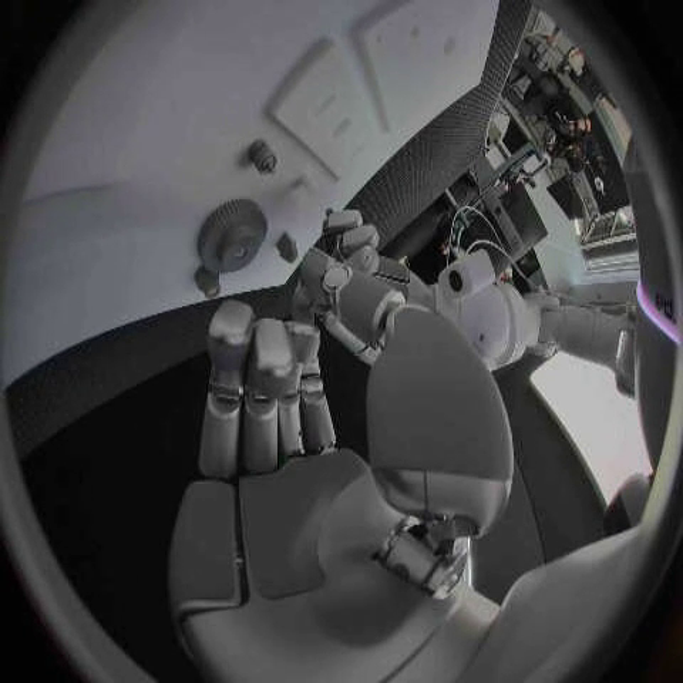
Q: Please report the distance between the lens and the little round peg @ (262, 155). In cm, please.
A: Roughly 9 centimeters.
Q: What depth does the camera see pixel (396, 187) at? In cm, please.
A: Roughly 28 centimeters.
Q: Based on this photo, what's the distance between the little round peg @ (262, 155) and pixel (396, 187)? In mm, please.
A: Roughly 272 millimeters.
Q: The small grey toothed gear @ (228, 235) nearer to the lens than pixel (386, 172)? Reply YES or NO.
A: YES.
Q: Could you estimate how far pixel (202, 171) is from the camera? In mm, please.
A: Roughly 79 millimeters.
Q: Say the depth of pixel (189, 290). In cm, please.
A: Roughly 15 centimeters.
